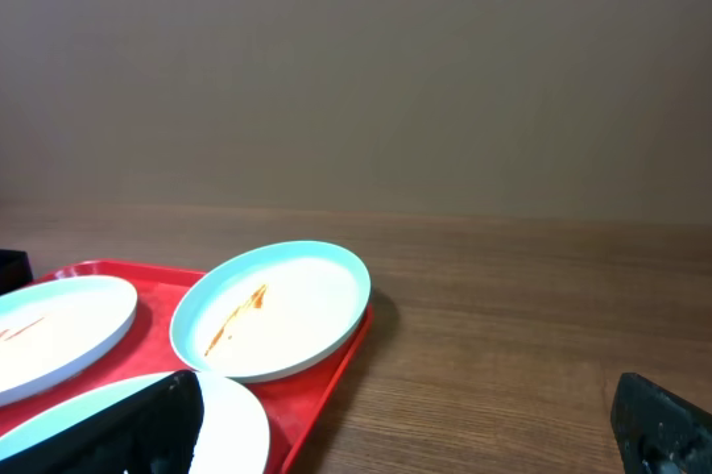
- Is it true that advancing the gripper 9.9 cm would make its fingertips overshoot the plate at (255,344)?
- no
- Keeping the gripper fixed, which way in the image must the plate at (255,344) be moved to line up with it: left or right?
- right
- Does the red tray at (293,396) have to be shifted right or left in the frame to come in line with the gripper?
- right
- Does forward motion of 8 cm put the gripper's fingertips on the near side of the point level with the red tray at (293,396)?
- yes
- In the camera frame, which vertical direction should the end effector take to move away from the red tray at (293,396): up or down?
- up
